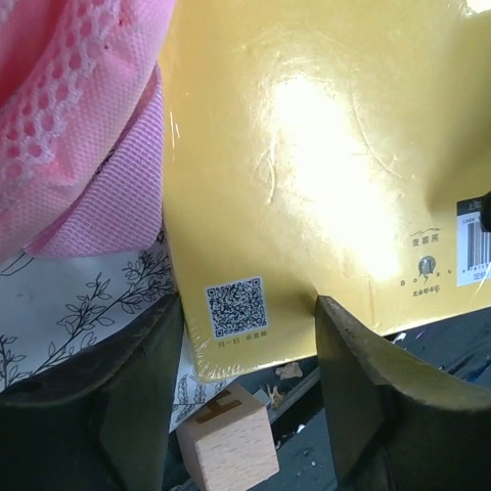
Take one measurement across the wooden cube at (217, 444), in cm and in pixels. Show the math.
Actual size ≈ 3.4 cm
Edges: (182, 456), (270, 426)
Apparent size = √((270 − 182)² + (456 − 426)²) = 93 px
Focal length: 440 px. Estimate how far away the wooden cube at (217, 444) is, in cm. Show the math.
Distance from the camera = focal length × actual size ÷ apparent size = 440 × 3.4 ÷ 93 = 16.1 cm
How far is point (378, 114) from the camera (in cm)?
14.1
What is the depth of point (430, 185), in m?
0.151
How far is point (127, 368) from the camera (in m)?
0.084
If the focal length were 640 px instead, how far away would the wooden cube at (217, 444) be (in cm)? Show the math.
Distance from the camera = focal length × actual size ÷ apparent size = 640 × 3.4 ÷ 93 = 23.4 cm
